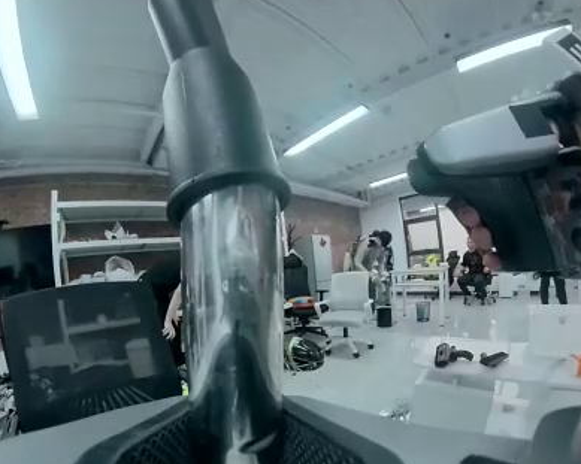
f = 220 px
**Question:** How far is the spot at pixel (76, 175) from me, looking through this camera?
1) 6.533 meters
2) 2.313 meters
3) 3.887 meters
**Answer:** 2)

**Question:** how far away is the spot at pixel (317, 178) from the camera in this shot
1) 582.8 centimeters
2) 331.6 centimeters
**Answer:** 1)

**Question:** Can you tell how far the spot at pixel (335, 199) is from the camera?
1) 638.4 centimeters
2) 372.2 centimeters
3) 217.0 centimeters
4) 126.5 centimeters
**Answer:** 1)

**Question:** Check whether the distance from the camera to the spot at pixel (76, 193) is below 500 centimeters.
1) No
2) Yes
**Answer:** 2)

